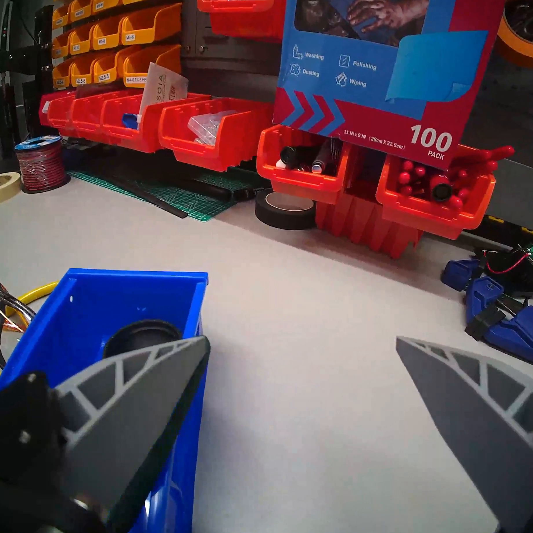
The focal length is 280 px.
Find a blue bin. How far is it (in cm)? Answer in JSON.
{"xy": [127, 288], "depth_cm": 20.0}
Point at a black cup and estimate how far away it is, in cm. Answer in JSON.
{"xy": [143, 333], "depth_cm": 20.6}
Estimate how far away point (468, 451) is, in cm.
6.6
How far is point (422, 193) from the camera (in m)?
0.27
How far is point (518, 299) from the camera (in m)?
0.35
